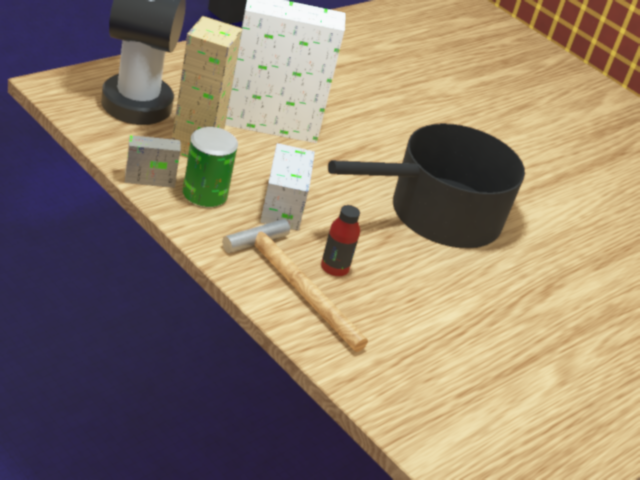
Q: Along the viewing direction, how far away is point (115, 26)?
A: 6.0 feet
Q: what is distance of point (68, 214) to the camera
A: 9.1 feet
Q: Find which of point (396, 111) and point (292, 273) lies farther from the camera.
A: point (396, 111)
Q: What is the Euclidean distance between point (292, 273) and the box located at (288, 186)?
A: 0.5 feet
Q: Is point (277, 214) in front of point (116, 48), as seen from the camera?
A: yep
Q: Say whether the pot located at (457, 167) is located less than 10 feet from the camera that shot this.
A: yep
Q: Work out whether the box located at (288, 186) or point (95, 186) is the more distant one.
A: point (95, 186)
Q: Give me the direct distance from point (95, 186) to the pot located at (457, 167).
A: 4.0 feet
